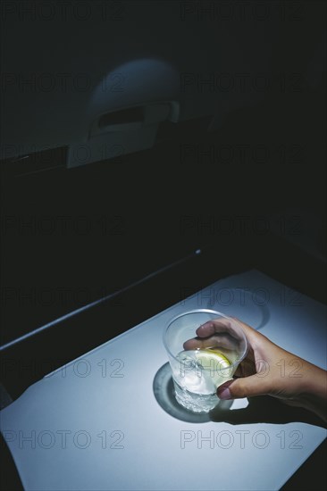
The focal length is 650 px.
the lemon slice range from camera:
59 cm
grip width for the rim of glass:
8 cm
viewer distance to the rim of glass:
62 cm
